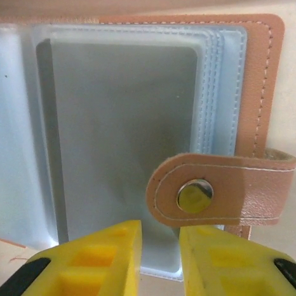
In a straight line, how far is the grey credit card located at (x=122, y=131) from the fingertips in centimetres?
4.1 cm

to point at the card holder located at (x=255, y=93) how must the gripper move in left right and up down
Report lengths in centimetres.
2.9 cm right / 5.1 cm up

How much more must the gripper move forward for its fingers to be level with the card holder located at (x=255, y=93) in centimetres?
0.9 cm

